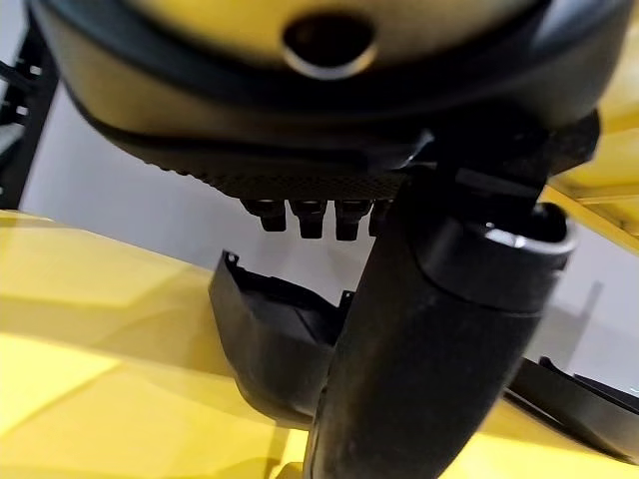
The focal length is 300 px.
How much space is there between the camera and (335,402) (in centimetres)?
7.9

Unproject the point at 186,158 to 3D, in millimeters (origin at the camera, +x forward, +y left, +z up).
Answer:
(64, 31, 20)

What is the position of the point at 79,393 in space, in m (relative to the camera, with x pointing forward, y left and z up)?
(0.146, 0.124, -0.070)

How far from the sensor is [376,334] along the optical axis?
0.219 feet

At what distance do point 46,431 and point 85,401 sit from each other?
22mm

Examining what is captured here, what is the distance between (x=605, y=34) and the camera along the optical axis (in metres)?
0.043

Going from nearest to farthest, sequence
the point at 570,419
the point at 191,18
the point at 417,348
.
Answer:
the point at 191,18
the point at 417,348
the point at 570,419

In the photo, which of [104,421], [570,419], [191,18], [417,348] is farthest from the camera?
[570,419]

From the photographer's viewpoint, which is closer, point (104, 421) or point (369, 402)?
point (369, 402)

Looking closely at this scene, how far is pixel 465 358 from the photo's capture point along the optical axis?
61 millimetres

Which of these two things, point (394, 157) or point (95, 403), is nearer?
point (394, 157)

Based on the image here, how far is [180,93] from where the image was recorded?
0.157ft

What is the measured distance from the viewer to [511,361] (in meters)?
0.061

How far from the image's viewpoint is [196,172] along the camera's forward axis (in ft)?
0.236

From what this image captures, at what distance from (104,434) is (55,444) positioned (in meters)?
0.017

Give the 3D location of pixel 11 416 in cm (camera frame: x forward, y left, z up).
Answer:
(12.0, 13.3, -6.8)

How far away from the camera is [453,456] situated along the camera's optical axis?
7.1 cm

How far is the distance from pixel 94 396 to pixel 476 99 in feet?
0.647

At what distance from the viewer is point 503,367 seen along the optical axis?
0.061 m

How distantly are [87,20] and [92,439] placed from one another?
0.513 feet

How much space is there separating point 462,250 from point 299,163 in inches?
1.45

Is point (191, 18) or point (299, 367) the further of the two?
point (299, 367)

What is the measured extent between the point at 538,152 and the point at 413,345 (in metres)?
0.043
